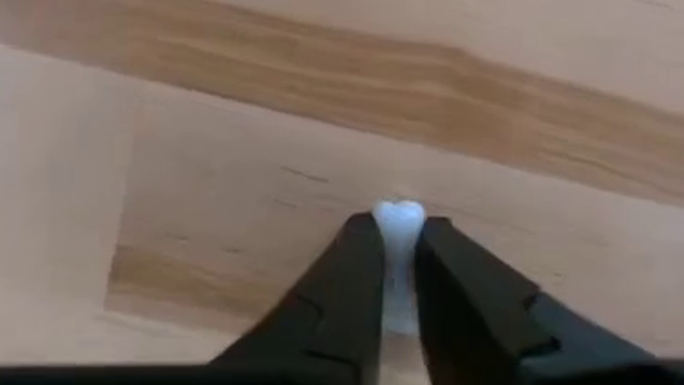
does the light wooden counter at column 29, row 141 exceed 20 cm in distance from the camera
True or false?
False.
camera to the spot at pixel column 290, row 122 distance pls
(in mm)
Roughly 98 mm.
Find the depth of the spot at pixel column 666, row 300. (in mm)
Roughly 112 mm.
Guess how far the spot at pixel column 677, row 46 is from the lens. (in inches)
Roughly 3.9 in.
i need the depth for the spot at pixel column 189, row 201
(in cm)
Roughly 10.1 cm.
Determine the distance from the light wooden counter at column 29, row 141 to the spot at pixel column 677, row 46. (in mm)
Roughly 111 mm.
